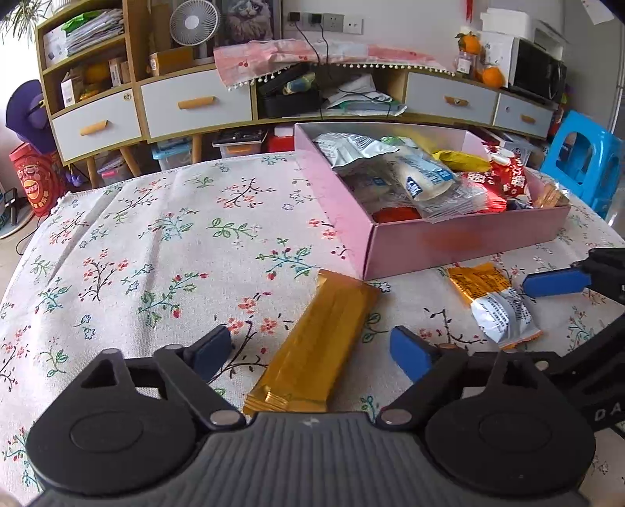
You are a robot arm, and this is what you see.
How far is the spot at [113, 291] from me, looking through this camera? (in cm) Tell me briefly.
About 17.2 centimetres.
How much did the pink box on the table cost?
I can't tell from a photo.
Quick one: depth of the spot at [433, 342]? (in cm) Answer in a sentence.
Its depth is about 15.1 centimetres.
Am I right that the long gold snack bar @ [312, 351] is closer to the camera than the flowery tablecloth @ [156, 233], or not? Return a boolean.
True
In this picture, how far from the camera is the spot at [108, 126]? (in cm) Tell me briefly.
Maybe 72.4 centimetres.
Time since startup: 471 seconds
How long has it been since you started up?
471 seconds
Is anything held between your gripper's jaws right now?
No, my gripper is open and isn't holding anything.
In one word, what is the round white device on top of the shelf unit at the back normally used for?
Cooling
